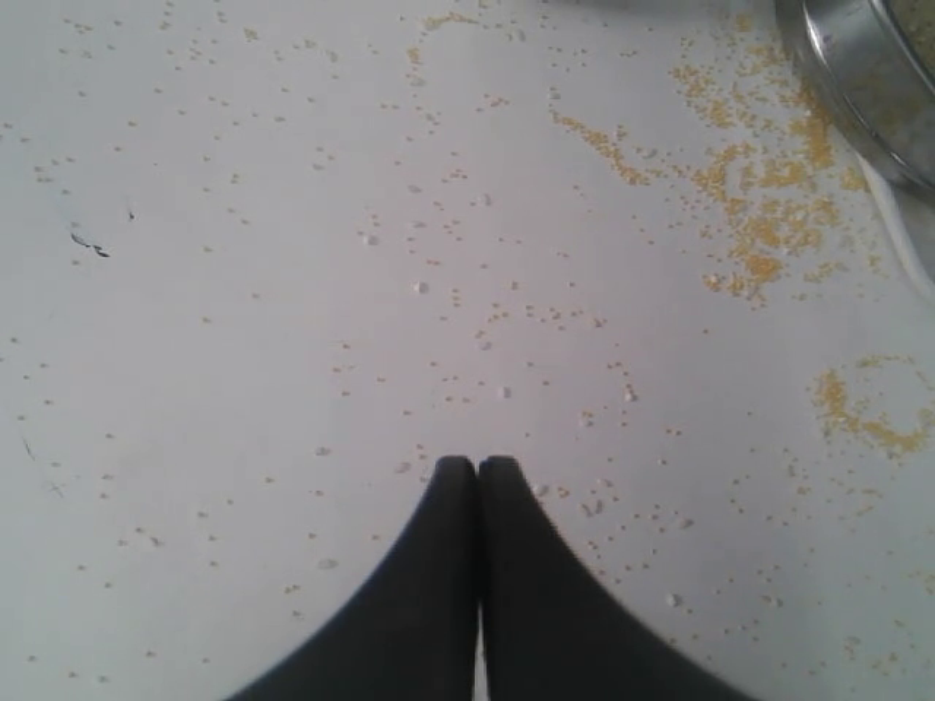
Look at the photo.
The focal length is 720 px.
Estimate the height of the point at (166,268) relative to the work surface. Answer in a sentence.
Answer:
It's 0 mm up.
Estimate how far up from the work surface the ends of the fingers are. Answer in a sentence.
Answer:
The tips are 137 mm up.
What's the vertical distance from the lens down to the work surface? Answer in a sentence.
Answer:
The camera is at 258 mm.
